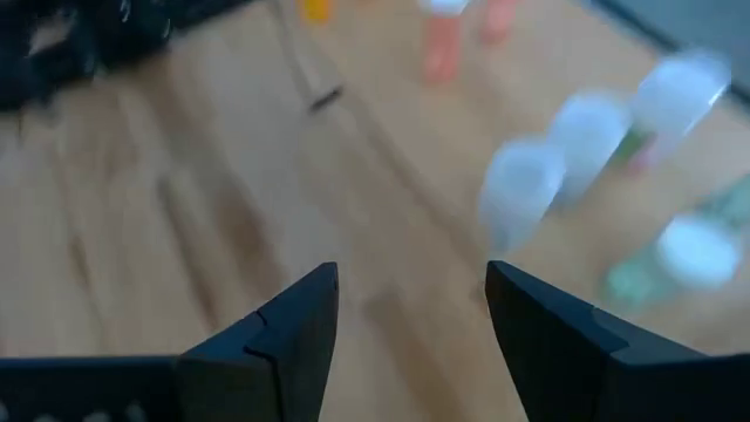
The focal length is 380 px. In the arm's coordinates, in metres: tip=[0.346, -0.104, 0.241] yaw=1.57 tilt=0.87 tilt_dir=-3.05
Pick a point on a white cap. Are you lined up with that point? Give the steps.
White cap: pixel (524, 175)
Going straight down, the gripper lands at: (424, 371)
Offset right in the image ~ 0.048 m
Offset up in the image ~ 0.059 m
Image right, in the arm's axes = (cos(yaw), sin(yaw)) = (cos(1.57), sin(1.57)) = (0.001, 1.000)
Image up, in the arm's axes = (-sin(yaw), cos(yaw)) = (-1.000, 0.001)
Move = offset right * image right + offset up * image up = 0.048 * (0.001, 1.000) + 0.059 * (-1.000, 0.001) = (-0.059, 0.048) m
New position = tip + move = (0.346, -0.104) + (-0.059, 0.048) = (0.287, -0.056) m
Distance to move = sqrt((-0.059)**2 + 0.048**2) = 0.076 m
Lined up (within 0.02 m)? 0.076 >= 0.02, so no
